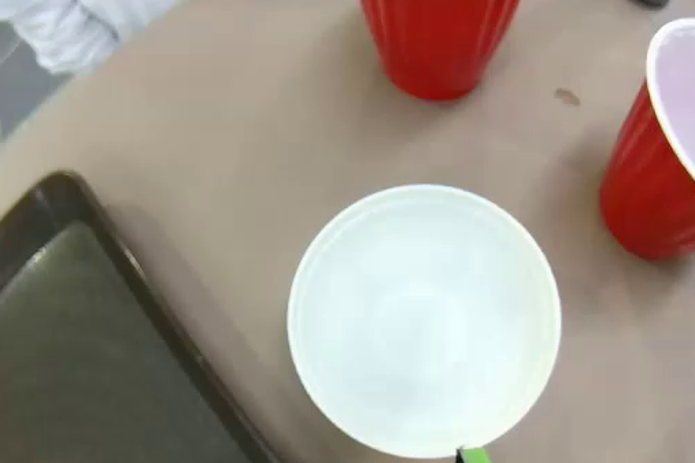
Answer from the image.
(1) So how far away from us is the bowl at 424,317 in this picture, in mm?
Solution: around 219 millimeters
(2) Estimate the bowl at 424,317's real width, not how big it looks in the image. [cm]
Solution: around 11.2 centimeters
